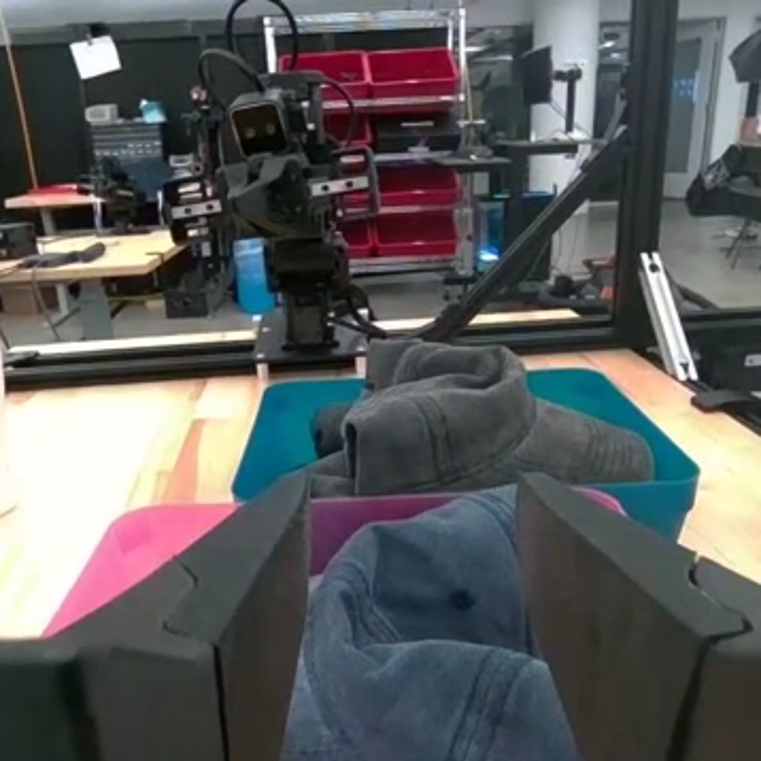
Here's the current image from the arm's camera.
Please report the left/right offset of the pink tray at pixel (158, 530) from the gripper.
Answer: 4.3 in to the left
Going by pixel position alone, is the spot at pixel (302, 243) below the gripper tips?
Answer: no
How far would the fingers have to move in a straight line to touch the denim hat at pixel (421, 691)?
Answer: 5.3 in
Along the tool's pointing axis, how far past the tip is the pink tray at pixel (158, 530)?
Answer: 8.1 in
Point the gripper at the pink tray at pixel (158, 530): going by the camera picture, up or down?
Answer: down
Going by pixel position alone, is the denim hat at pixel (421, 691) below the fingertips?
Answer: yes
